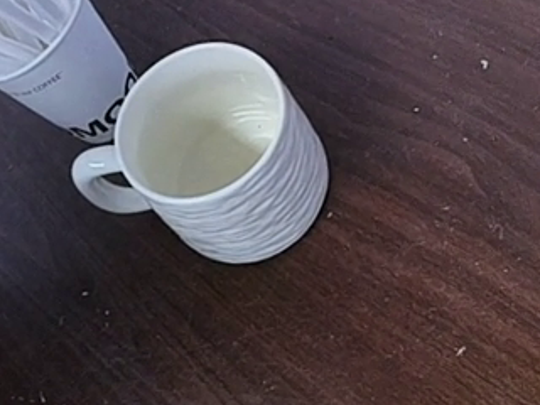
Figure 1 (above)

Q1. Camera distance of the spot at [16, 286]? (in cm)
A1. 36.8 centimetres

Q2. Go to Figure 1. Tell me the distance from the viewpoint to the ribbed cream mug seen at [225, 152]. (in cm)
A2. 34.5 centimetres

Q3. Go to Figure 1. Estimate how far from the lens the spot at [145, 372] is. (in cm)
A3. 32.3 centimetres

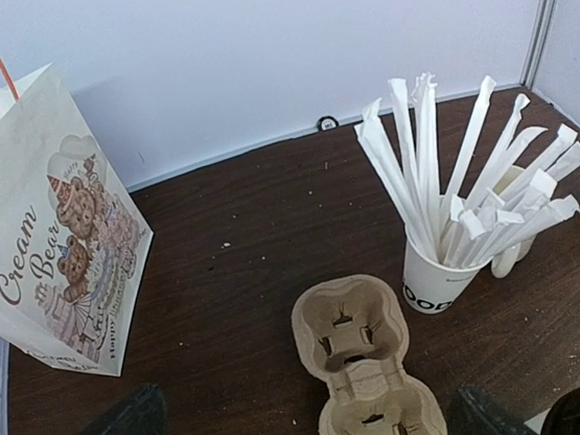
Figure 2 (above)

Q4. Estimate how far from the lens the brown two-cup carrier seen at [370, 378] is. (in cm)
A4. 27.8 centimetres

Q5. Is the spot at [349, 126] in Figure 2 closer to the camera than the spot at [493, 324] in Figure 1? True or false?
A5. False

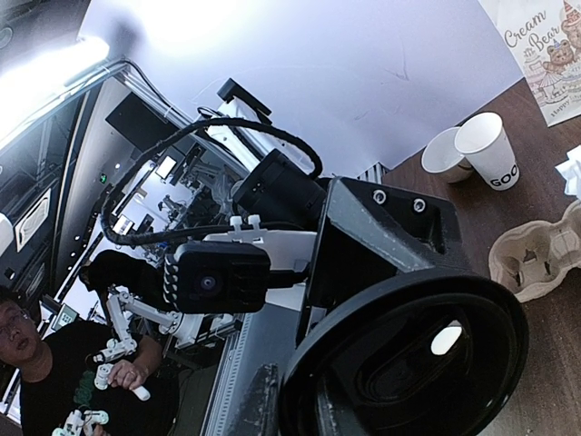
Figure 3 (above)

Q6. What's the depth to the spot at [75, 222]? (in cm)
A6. 505.9 centimetres

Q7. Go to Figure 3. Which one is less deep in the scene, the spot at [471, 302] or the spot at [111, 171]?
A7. The spot at [471, 302]

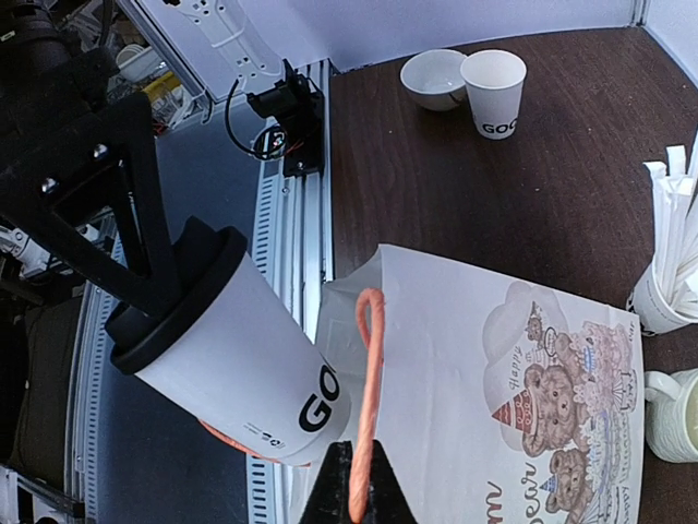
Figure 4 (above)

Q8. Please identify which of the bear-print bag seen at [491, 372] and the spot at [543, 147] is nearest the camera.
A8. The bear-print bag seen at [491, 372]

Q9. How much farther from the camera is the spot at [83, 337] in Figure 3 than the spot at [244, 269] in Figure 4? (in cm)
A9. 64.3 centimetres

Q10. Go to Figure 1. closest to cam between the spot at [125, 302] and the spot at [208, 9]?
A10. The spot at [125, 302]

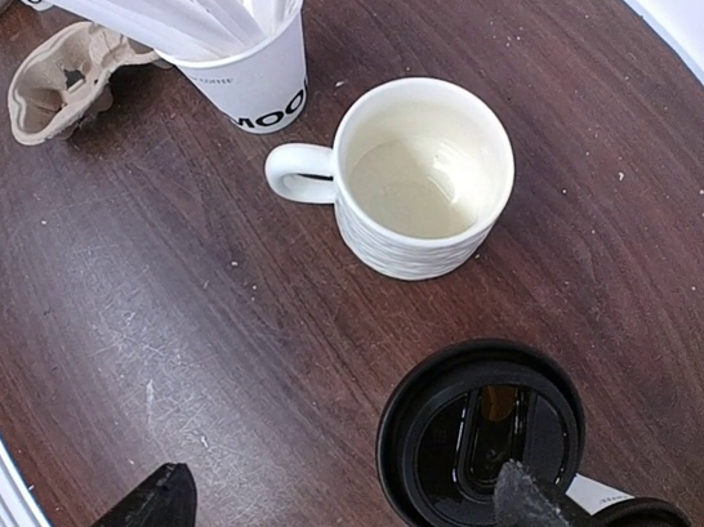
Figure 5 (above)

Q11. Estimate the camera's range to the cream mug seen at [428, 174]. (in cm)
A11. 28.4 centimetres

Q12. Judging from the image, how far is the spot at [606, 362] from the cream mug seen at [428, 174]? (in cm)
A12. 18.1 centimetres

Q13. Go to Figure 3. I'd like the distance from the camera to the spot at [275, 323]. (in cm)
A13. 73.7 centimetres

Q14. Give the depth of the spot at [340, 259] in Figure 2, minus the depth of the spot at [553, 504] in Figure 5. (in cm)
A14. 34.7 centimetres

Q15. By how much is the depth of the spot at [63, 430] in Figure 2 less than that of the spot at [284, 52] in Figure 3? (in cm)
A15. 35.9 centimetres

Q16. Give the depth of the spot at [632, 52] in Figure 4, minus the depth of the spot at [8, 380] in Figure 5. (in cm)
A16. 21.1 centimetres

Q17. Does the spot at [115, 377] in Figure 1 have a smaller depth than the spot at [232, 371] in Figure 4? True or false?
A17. False

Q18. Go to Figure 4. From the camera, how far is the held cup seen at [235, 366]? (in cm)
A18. 13.9 centimetres

